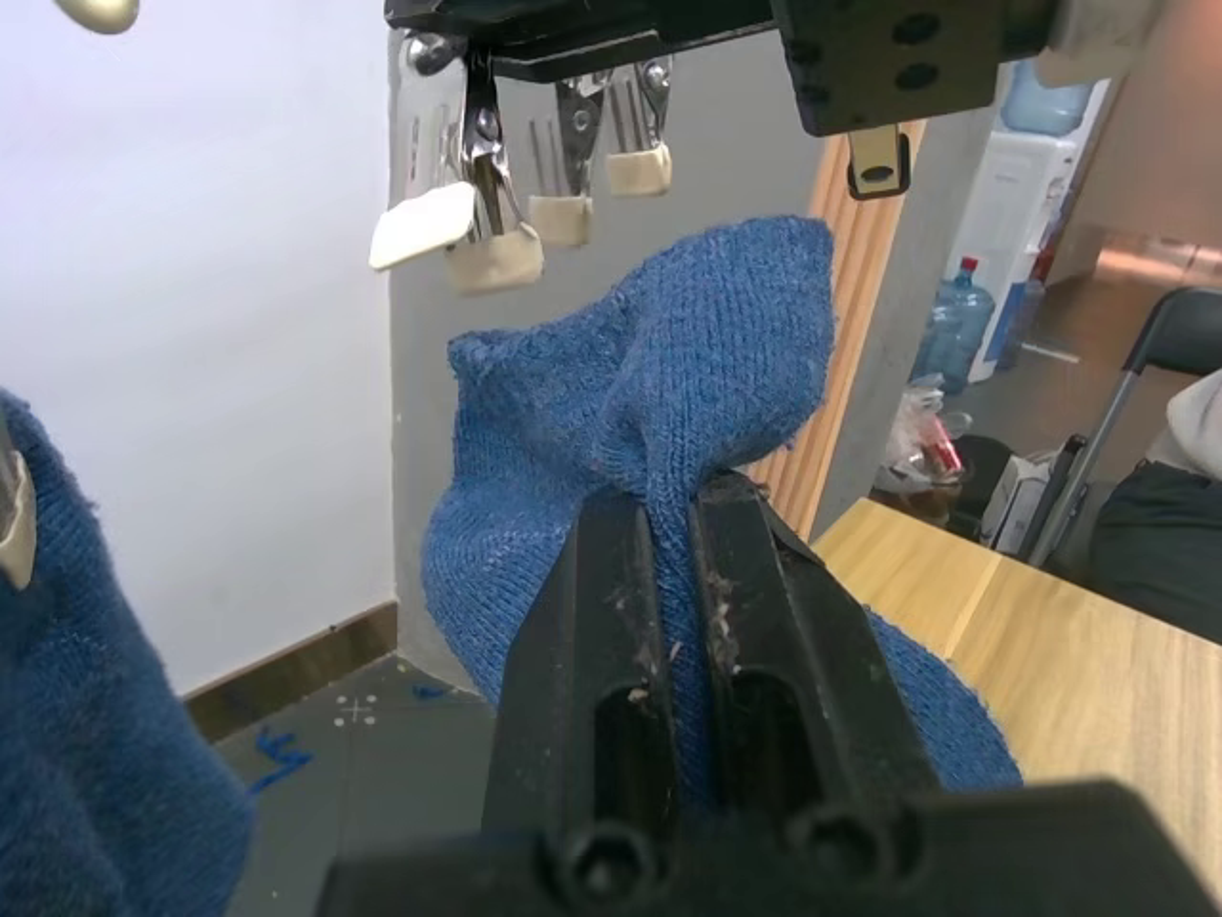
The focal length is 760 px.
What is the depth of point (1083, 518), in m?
1.13
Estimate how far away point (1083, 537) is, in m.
1.10
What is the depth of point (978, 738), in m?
0.09
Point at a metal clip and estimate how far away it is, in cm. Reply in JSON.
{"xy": [881, 157], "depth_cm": 13.7}
